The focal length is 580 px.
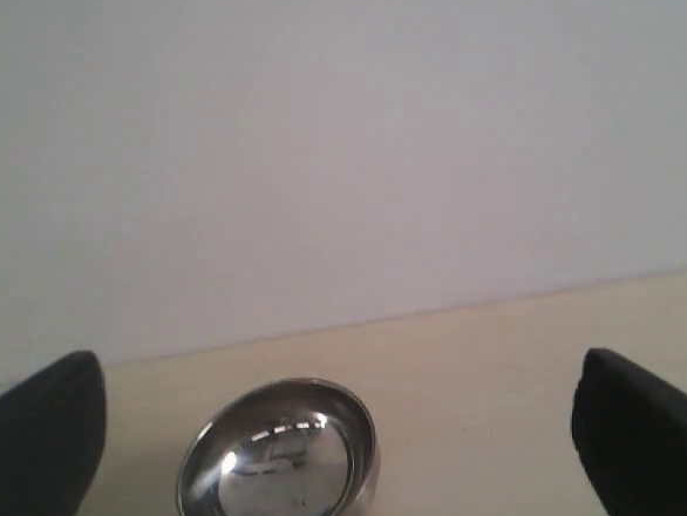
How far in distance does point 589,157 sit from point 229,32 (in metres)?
0.311

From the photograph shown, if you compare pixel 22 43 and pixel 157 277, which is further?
pixel 157 277

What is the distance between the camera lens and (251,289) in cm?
58.1

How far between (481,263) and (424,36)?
219 mm

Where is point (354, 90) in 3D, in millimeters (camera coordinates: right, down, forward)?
(9, -135, 463)

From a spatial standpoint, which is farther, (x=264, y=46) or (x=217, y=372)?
(x=217, y=372)

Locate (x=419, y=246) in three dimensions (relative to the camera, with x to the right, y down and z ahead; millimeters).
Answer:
(71, -11, 543)

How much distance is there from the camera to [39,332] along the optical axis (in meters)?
0.626

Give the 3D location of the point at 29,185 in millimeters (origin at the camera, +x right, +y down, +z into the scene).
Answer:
(-283, -65, 525)

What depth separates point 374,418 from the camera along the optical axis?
0.502 metres

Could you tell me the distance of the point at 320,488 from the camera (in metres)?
0.438

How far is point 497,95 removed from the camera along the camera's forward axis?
46.0 cm

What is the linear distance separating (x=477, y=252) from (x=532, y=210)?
63 millimetres

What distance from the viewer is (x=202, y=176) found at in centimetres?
51.1

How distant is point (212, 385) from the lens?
59.1cm

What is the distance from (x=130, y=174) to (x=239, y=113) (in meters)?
0.118

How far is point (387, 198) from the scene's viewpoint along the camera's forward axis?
1.691ft

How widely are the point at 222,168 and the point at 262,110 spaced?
2.59 inches

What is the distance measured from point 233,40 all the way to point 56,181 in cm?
21.3

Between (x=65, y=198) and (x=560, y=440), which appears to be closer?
(x=560, y=440)

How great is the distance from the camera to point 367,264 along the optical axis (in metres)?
0.557
